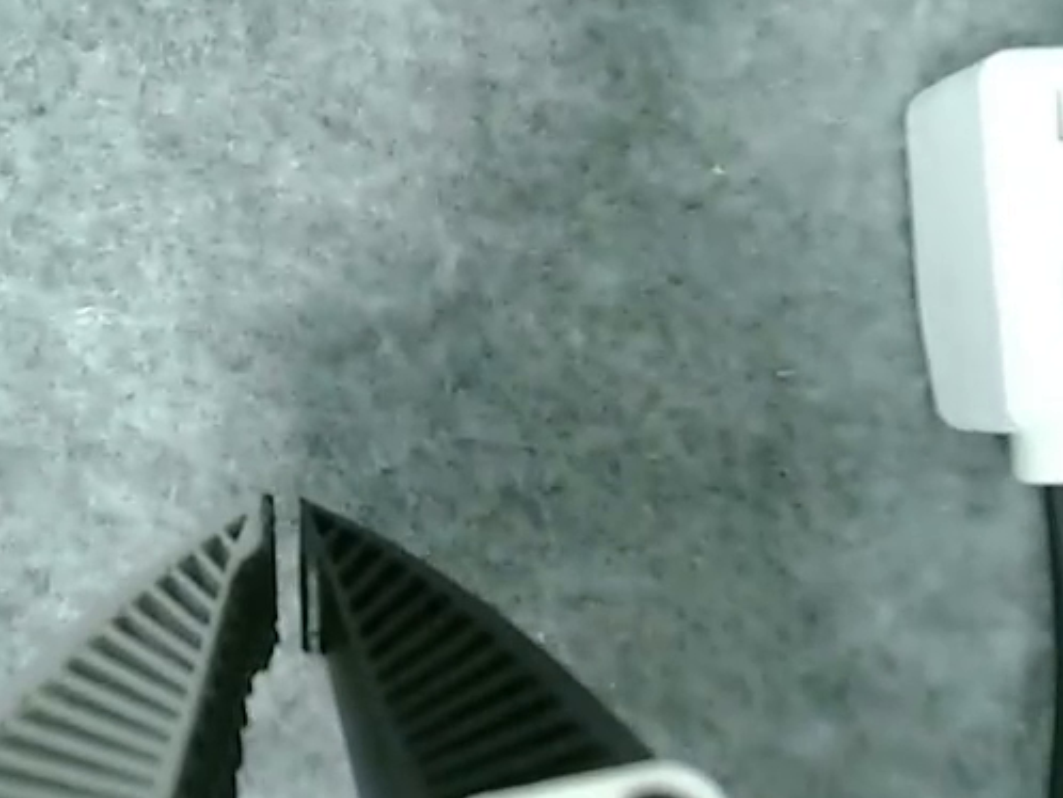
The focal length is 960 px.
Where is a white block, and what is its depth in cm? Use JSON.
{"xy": [991, 248], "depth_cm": 12.3}
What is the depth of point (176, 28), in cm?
14.6
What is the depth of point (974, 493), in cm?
14.0
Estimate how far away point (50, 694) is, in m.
0.09
